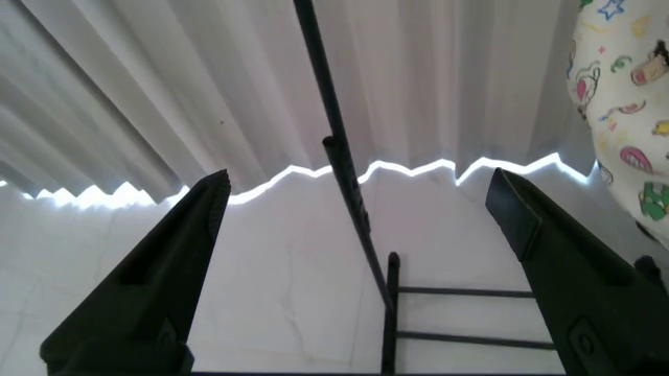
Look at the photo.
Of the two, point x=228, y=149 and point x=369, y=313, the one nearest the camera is point x=369, y=313.
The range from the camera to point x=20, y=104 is 123 cm.
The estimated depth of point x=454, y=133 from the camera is 118 cm.
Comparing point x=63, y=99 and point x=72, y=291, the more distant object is point x=72, y=291.
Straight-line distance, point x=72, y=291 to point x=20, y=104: 75 cm.
